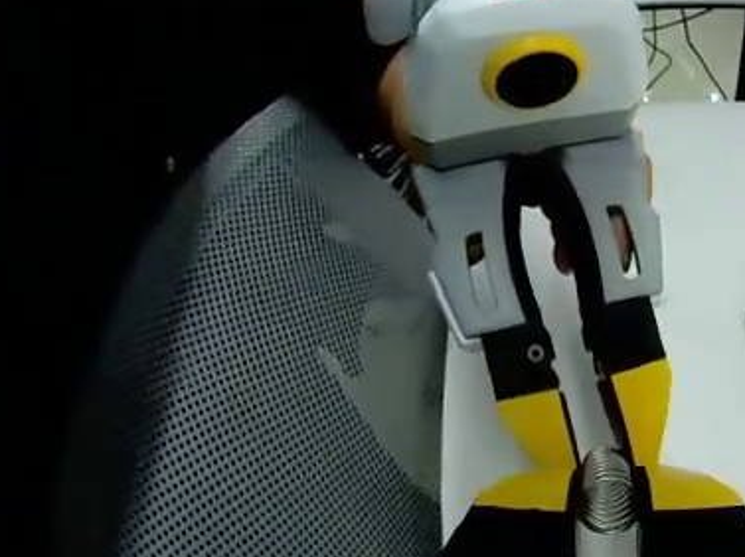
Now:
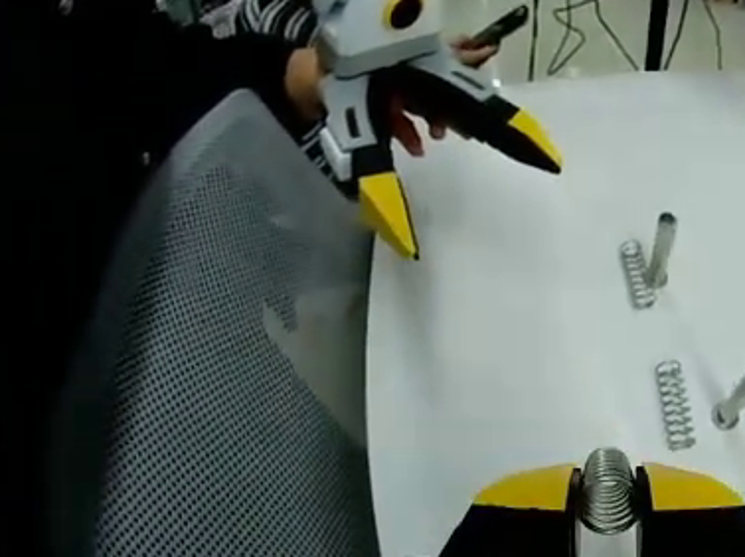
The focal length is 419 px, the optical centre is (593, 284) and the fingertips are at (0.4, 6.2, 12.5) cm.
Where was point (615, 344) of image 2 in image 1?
[739, 423]
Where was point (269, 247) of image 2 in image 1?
[324, 270]
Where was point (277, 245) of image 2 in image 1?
[333, 268]
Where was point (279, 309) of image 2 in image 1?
[336, 334]
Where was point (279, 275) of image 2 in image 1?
[336, 299]
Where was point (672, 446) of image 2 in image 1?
out of view
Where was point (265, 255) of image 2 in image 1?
[319, 278]
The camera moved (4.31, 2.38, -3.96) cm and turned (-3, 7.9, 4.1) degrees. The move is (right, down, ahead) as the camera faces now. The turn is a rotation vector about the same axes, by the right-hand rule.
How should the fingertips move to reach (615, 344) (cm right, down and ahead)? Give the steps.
Match in image 1: (739, 423)
Lens distortion: too large to triangulate
Depth by eye ≈ 26.1 cm
Right of the camera = (x − centre x) × depth ÷ focal length = (615 − 593) × 26.1 ÷ 419 = 1.4 cm
Down from the camera = (y − centre y) × depth ÷ focal length = (344 − 284) × 26.1 ÷ 419 = 3.7 cm
From the fingertips = (right, down, depth) − fingertips = (1.4, 3.7, 26.1) − (0.4, 6.2, 12.5) = (1.0, -2.5, 13.6) cm
Between the fingers? no
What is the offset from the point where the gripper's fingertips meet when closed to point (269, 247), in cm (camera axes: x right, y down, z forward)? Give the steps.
Match in image 1: (324, 270)
Lens distortion: too large to triangulate
Depth by eye ≈ 22.2 cm
Right of the camera ≈ -22.1 cm
Down from the camera ≈ -2.5 cm
From the fingertips = (right, down, depth) − fingertips = (-22.1, -2.5, 22.2) − (0.4, 6.2, 12.5) = (-22.5, -8.7, 9.7) cm
Between the fingers? no
